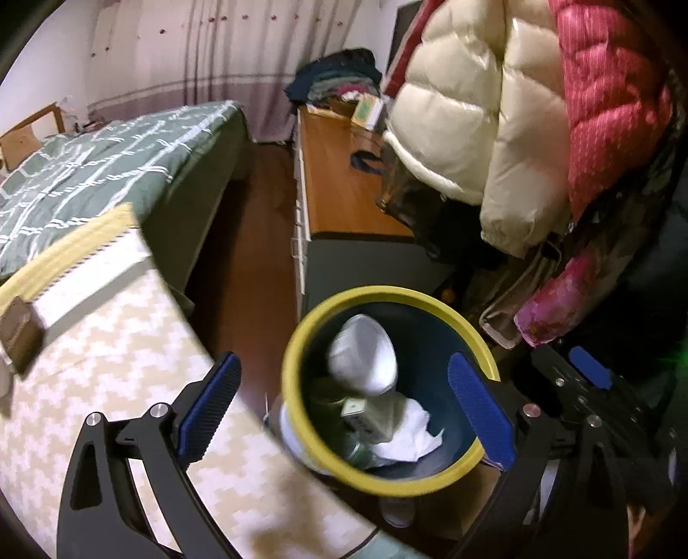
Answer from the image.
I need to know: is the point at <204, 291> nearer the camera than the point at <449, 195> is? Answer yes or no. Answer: No
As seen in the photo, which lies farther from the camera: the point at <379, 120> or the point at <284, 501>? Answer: The point at <379, 120>.
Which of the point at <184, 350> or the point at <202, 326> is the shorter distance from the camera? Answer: The point at <184, 350> is closer to the camera.
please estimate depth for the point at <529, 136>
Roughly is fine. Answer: Roughly 194mm.
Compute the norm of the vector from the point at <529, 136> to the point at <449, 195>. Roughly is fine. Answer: Roughly 147mm in a straight line.
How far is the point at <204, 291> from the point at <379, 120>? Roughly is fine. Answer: About 1327mm.
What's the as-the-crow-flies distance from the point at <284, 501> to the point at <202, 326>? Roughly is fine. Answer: Straight line: 1055mm.
